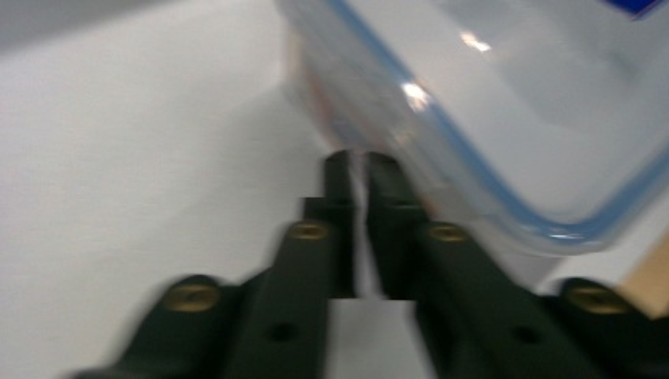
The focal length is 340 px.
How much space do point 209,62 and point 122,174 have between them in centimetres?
6.3

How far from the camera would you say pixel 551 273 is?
142 millimetres

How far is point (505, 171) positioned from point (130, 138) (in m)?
0.162

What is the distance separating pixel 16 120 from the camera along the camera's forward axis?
131 millimetres

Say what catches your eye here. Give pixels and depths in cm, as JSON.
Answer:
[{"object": "container", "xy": [513, 101], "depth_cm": 17.6}]

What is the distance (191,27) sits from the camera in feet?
0.527

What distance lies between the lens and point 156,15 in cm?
16.0

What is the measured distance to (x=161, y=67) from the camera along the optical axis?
150 millimetres

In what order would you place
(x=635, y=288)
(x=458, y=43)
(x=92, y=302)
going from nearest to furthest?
(x=92, y=302) → (x=635, y=288) → (x=458, y=43)

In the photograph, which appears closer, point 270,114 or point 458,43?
point 270,114

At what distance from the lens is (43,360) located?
10.4 centimetres

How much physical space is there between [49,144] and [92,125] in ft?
0.052

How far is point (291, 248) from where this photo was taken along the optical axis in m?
0.070

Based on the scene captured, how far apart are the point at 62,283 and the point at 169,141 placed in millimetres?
61

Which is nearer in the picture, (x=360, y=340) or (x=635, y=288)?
(x=360, y=340)

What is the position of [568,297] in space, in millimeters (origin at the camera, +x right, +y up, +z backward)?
(42, -19, -60)

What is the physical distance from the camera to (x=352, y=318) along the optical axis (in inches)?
4.87

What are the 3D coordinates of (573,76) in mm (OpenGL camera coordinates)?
(134, 64, -191)
